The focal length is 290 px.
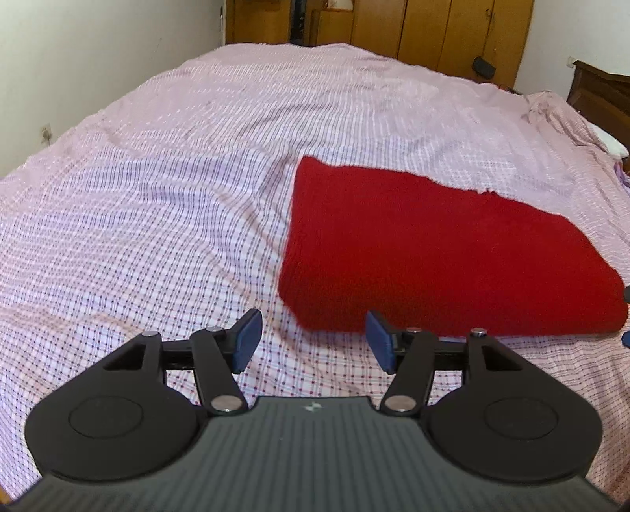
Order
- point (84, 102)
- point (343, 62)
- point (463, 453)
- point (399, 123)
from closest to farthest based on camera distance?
point (463, 453)
point (399, 123)
point (343, 62)
point (84, 102)

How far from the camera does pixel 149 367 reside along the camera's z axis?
75 millimetres

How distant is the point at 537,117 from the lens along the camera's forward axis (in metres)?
0.93

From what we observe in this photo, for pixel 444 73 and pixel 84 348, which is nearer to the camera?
pixel 84 348

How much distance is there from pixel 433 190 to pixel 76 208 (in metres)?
0.48

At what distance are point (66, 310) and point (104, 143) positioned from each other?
1.106 ft

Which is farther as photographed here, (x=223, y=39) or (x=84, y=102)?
(x=223, y=39)

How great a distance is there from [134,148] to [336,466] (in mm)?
509

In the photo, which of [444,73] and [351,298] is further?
[444,73]

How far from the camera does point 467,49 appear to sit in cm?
197.8

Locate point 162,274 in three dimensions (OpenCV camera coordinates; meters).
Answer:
(-0.141, 0.020, 0.251)

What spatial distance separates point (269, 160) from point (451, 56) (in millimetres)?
2733

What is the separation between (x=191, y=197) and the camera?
12.42 inches

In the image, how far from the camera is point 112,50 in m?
1.28

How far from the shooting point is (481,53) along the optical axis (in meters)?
1.97

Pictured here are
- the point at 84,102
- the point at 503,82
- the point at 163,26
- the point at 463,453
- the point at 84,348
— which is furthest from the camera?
the point at 503,82

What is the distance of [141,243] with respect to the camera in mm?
273

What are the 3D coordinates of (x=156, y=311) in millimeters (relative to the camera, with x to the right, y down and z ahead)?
(-134, 49, 225)

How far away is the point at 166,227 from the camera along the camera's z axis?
0.29 meters

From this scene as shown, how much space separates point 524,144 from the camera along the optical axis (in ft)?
1.87

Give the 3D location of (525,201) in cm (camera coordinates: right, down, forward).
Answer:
(35.3, -8.8, 39.9)

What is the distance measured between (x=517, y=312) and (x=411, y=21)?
276.7cm

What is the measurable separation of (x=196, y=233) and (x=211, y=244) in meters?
0.03
